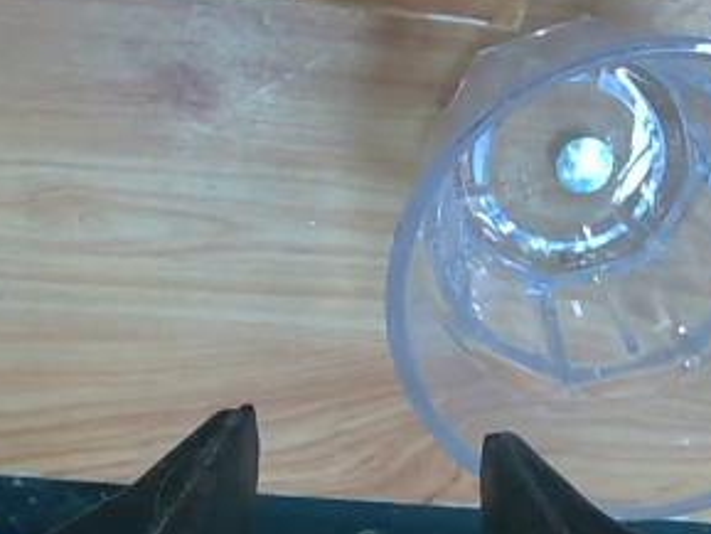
depth at the spot at pixel (473, 281) (metres): 0.25
the spot at pixel (57, 114) depth (metres): 0.24
the spot at pixel (23, 431) depth (from camera) (metres): 0.27
the spot at pixel (692, 390) camera distance (metres): 0.26
depth of the spot at pixel (23, 525) (metres): 0.30
